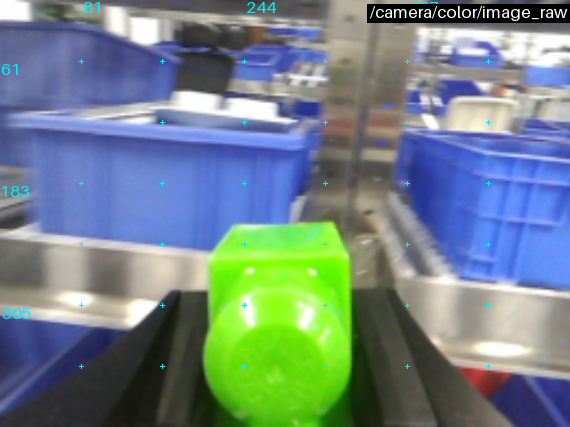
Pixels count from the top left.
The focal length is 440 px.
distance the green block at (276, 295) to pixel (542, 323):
508 mm.
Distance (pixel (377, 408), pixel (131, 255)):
507 mm.
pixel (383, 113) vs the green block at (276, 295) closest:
The green block at (276, 295).
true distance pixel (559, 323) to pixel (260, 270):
517 mm.
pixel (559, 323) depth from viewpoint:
485 mm.
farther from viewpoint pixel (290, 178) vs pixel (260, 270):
Pixel (290, 178).
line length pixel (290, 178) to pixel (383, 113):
150 mm.
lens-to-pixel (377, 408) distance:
76 mm.
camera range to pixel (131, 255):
543 mm.
